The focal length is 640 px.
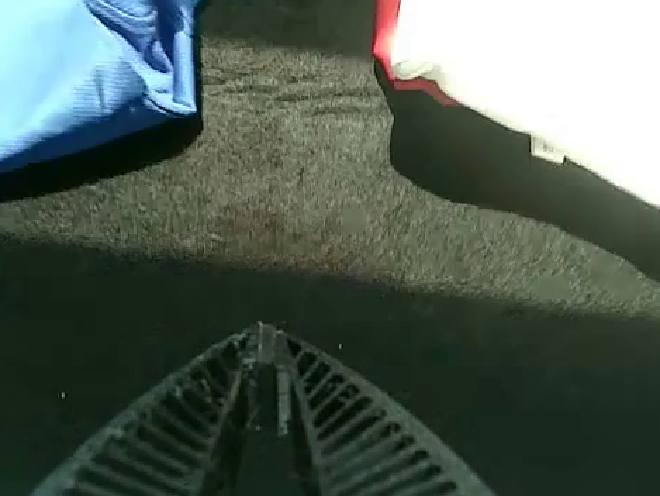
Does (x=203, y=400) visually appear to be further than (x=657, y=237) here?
No

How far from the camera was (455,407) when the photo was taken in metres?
0.268

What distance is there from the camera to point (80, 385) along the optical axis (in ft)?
0.809

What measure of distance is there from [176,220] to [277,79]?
0.230ft

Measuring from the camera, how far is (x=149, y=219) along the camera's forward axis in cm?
24.9

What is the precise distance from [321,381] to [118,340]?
15.7cm

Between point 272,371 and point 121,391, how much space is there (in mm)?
150

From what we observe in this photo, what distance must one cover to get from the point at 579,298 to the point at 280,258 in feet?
0.416

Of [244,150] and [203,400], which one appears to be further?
[244,150]

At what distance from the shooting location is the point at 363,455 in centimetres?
9.6

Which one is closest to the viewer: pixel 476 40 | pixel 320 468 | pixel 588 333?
pixel 320 468

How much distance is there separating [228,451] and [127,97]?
16.2cm

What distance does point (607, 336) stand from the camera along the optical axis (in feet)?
0.913

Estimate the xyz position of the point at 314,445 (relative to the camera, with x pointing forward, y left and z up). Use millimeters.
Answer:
(98, 2, -30)

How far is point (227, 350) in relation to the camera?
0.124 metres

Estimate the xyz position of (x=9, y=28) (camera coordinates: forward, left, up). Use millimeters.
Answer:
(234, 120, 82)

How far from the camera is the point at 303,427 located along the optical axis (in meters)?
0.104

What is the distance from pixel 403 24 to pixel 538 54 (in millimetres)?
46

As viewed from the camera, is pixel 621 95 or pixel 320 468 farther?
pixel 621 95

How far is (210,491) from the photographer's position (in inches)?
3.78

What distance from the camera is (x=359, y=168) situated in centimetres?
26.2

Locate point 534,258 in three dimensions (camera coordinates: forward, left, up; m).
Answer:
(0.274, -0.085, -0.004)

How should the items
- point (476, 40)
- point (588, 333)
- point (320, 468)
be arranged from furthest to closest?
1. point (588, 333)
2. point (476, 40)
3. point (320, 468)
